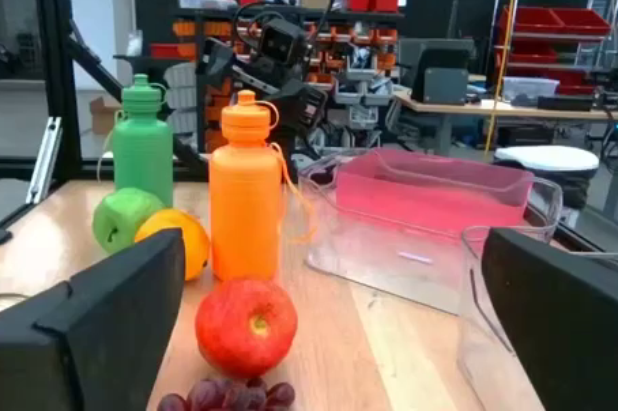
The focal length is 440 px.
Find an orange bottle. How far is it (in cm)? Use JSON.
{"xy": [247, 161], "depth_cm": 39.3}
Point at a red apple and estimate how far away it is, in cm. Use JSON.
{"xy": [247, 315], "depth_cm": 30.4}
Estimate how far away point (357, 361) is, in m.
0.353
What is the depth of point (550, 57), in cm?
438.0
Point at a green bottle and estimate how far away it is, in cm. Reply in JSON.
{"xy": [143, 132], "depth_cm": 50.0}
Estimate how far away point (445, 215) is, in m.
0.557
